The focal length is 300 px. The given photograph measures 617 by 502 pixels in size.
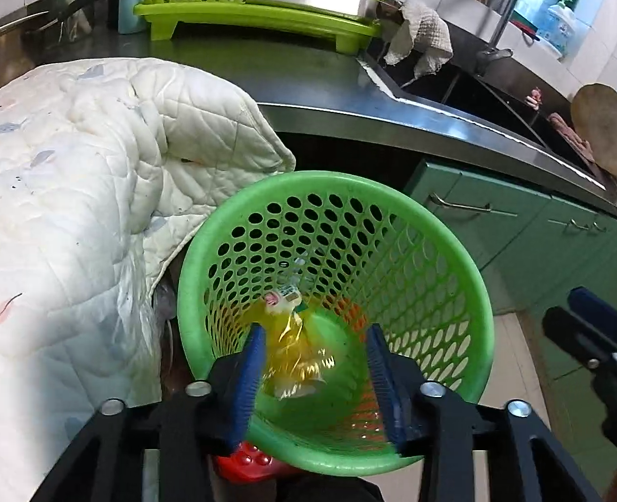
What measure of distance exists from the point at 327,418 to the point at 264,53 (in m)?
0.502

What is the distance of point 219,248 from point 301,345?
0.768ft

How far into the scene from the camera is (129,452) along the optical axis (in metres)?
0.052

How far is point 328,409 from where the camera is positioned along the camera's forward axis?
0.382 metres

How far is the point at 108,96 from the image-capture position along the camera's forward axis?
0.191 meters

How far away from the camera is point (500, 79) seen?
0.692m

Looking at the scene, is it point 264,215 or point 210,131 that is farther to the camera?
point 264,215

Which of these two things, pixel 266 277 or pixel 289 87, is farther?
pixel 266 277

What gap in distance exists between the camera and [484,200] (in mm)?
415

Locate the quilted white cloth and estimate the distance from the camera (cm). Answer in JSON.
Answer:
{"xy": [69, 194], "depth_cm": 13.7}

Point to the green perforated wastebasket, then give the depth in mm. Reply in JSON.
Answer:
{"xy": [337, 292], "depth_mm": 425}

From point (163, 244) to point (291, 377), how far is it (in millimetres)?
251

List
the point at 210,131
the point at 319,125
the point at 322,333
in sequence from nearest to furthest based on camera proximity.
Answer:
1. the point at 210,131
2. the point at 319,125
3. the point at 322,333

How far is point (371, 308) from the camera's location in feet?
1.321

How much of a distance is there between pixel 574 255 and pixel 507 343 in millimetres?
453

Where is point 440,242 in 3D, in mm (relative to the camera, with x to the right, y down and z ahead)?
(136, -9, 291)

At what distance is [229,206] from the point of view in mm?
245

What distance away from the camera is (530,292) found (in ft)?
2.843

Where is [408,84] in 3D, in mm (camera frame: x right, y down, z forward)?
(154, -260, 398)
